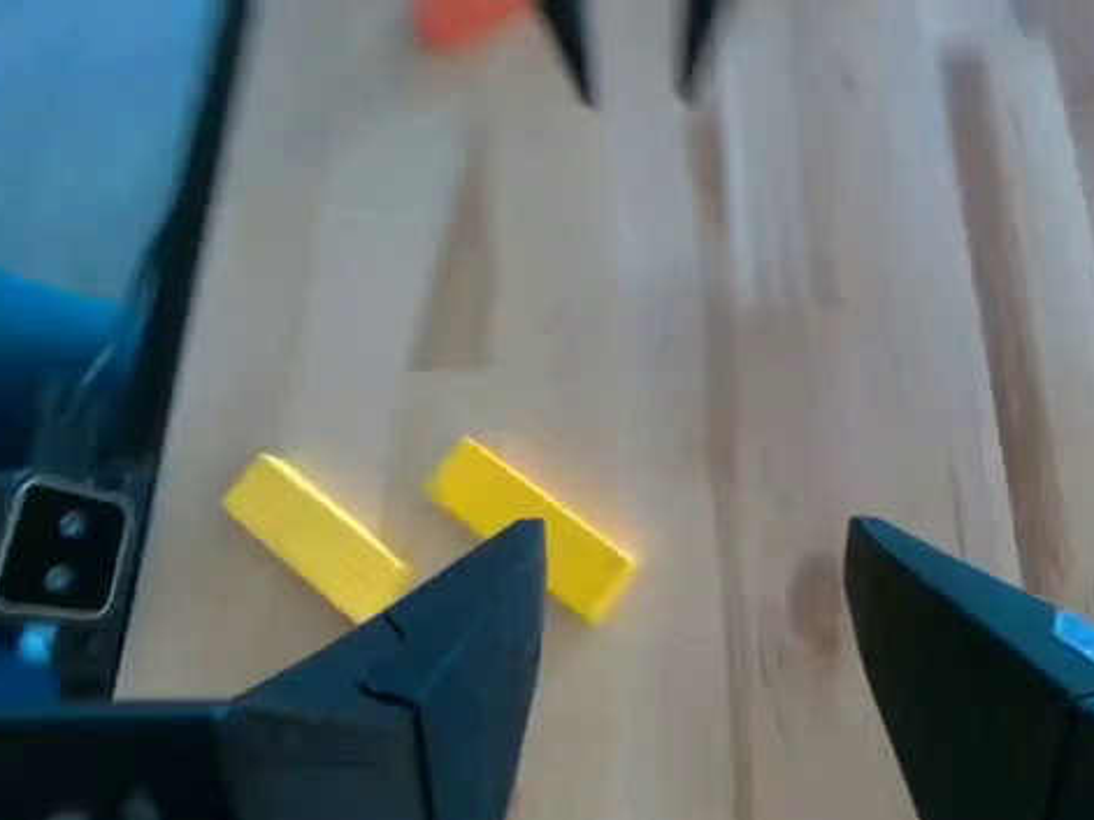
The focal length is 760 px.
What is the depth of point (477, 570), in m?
0.087
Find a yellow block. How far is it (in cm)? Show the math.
Position in the image: (289, 514)
Edge pixels: (291, 568), (343, 509)
Size in the image = sqrt((343 - 291)**2 + (568 - 509)**2) = 79 px
Physical size ~ 2.6 cm
Distance from the camera = focal length * physical size / size in the image = 760 * 2.6 / 79 = 25.0 cm
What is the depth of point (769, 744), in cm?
22.9
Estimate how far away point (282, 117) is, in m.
0.344
